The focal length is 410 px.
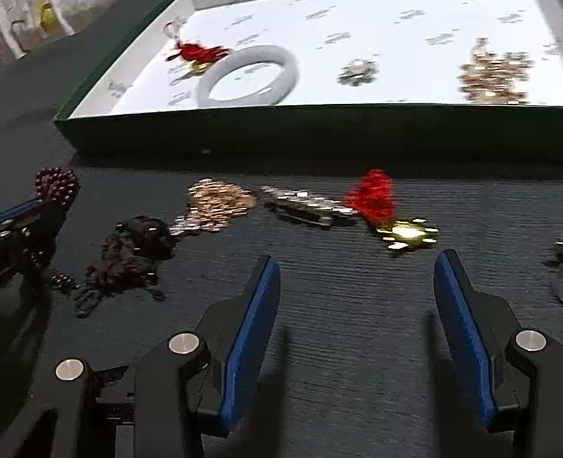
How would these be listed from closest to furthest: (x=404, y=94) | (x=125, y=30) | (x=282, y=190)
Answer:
(x=282, y=190)
(x=404, y=94)
(x=125, y=30)

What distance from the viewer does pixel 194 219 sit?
0.641 feet

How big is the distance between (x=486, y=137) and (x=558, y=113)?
0.108 feet

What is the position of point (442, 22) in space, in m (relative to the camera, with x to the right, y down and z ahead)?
(0.108, -0.141, 0.235)

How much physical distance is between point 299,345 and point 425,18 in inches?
9.10

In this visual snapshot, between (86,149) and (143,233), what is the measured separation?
0.113 meters

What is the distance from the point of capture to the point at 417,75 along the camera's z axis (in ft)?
0.689

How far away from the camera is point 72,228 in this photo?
228 millimetres

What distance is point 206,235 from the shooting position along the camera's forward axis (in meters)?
0.192

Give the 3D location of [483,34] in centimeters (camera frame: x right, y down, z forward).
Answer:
(12.8, -12.4, 21.6)

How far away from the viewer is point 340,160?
19.1cm

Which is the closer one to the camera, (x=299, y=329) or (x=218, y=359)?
(x=218, y=359)

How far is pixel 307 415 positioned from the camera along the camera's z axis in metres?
0.132

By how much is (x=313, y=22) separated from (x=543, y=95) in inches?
7.09

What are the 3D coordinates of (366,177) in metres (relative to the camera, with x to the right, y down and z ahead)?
(0.036, -0.021, 0.166)

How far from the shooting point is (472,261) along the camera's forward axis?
14.3 centimetres

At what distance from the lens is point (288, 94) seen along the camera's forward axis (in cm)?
23.3

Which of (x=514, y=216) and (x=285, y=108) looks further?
(x=285, y=108)

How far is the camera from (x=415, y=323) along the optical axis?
5.45 inches

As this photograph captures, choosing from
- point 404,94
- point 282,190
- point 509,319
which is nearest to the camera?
point 509,319

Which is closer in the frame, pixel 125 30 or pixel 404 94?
pixel 404 94

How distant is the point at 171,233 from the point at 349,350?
102mm

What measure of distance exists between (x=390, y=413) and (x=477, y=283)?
0.058 m
